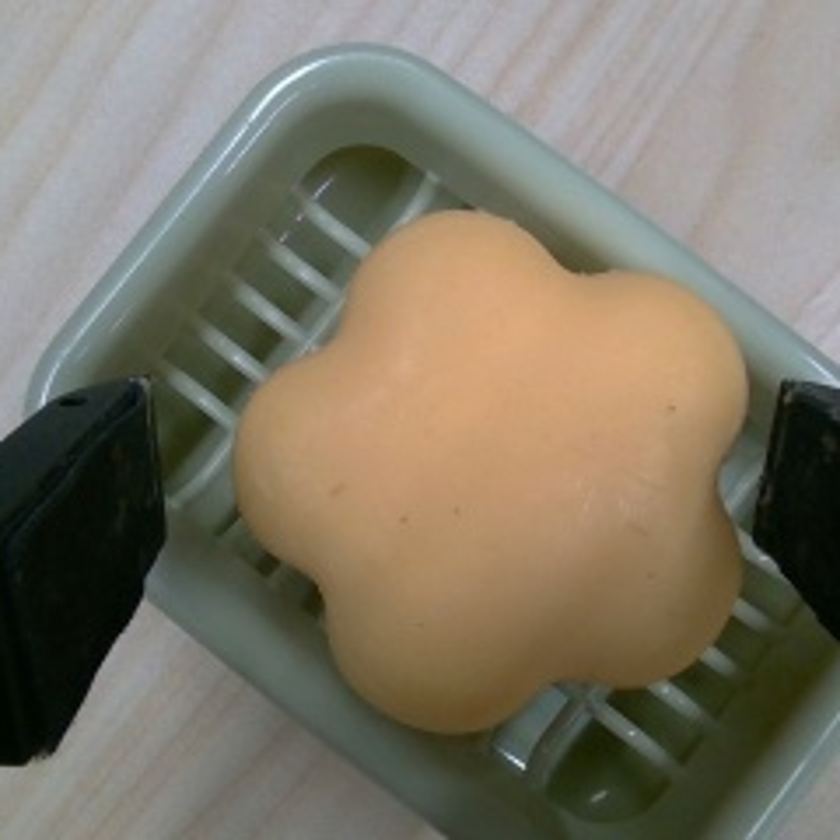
how wide the orange flower-shaped soap is? Tell me briefly. Answer: 5.3 cm wide.
Which of these is closer to the viewer: the pale green slatted soap dish or the orange flower-shaped soap? Tell me briefly. Answer: The orange flower-shaped soap is closer.
Taking depth into account, what's the distance between the orange flower-shaped soap near (x=477, y=453) and the pale green slatted soap dish near (x=362, y=145)? Tell me briefly. Answer: About 6.6 cm apart.
